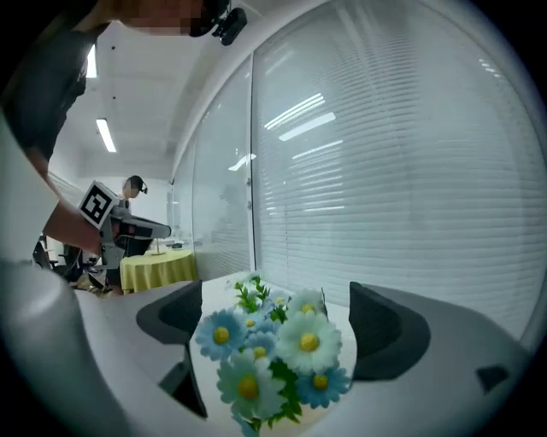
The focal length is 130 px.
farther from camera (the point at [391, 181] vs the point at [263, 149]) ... the point at [263, 149]
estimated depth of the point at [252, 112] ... 563 mm
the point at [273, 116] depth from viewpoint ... 470 mm
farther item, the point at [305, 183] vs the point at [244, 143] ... the point at [244, 143]
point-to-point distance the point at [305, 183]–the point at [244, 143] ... 441 mm
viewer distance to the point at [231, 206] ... 710 mm
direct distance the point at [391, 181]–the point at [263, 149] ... 479 mm
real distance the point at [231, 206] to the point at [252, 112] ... 533 mm
